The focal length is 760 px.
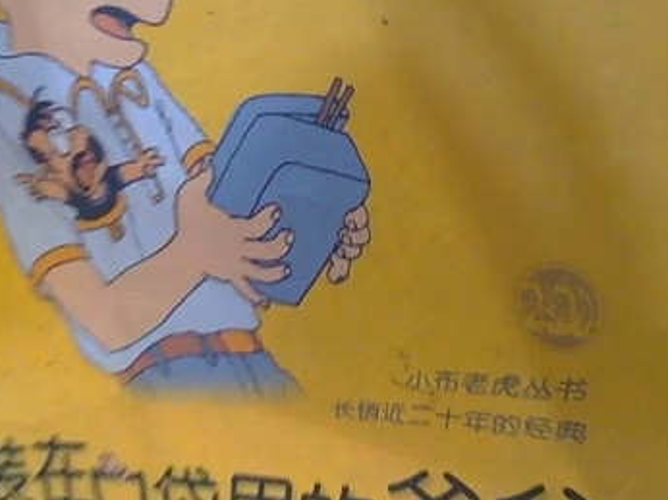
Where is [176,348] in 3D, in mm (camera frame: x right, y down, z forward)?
(-24, 15, 118)

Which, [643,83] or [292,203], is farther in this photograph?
[292,203]

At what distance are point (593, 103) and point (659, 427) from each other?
0.038 meters

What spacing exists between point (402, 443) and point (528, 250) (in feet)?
0.112

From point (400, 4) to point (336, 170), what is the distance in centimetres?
2.2

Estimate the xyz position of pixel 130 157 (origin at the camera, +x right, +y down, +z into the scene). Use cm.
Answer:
(-2.9, -1.3, 11.0)

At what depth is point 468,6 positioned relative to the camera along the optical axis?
0.082 meters

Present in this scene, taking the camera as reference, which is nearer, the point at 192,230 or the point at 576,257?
the point at 576,257

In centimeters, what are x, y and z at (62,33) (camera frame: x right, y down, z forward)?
(-3.7, -3.0, 10.8)

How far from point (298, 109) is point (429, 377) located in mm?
38

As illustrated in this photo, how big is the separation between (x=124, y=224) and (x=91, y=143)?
0.041 feet

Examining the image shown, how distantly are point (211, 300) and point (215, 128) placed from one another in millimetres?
25

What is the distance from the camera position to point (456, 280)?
92mm

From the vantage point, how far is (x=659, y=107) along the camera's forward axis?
7.6 centimetres

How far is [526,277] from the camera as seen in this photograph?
8.8cm

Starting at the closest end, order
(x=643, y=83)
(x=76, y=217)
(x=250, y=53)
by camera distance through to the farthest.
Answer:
(x=643, y=83) < (x=250, y=53) < (x=76, y=217)

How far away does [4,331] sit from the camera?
5.29 inches

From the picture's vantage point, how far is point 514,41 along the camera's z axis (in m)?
0.080

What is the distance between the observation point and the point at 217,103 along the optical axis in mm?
100

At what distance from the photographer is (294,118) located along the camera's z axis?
0.314 feet

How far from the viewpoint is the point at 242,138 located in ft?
0.329

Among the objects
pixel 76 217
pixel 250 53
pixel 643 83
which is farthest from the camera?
pixel 76 217

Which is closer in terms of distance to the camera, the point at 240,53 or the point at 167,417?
the point at 240,53
